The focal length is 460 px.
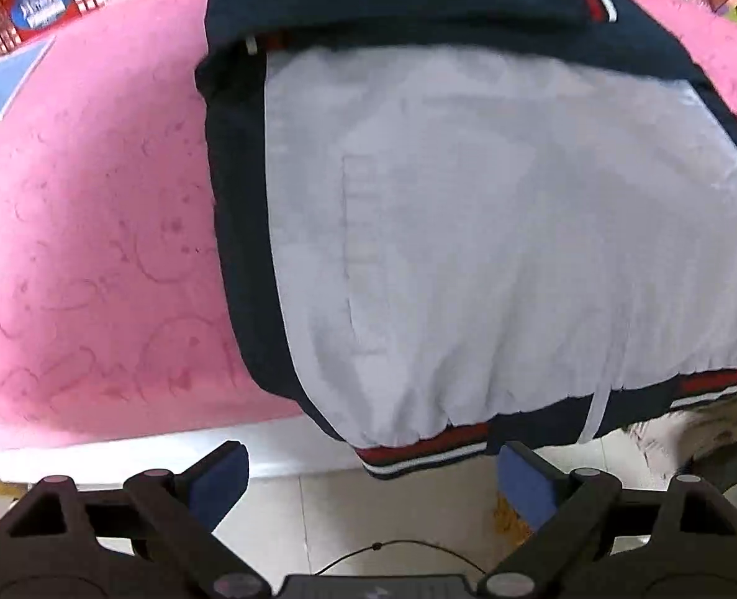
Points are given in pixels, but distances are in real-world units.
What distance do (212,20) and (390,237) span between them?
0.998 ft

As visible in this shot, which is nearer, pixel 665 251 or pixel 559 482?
pixel 559 482

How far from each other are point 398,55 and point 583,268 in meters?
0.20

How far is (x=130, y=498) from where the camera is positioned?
0.08 m

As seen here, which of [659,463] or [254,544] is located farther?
[254,544]

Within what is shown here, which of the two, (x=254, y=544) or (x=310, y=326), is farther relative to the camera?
(x=254, y=544)

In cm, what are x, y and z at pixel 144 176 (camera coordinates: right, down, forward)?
(-14.8, -8.4, 27.6)

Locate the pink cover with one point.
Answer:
[67,259]

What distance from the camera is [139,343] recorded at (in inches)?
9.06

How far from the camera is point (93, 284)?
24.2cm

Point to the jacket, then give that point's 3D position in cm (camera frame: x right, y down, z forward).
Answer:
[502, 234], at (6.8, -3.4, 22.7)

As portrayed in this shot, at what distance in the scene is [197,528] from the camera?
0.224ft

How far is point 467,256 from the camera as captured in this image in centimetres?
22.4

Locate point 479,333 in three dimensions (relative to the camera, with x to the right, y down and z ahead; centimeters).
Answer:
(5.2, 1.6, 21.4)

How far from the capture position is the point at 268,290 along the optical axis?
22.4 centimetres

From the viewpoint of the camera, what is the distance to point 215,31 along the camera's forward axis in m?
0.34

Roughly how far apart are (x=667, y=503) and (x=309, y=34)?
14.55 inches

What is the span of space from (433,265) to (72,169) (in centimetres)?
27.5

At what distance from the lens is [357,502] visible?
777 millimetres
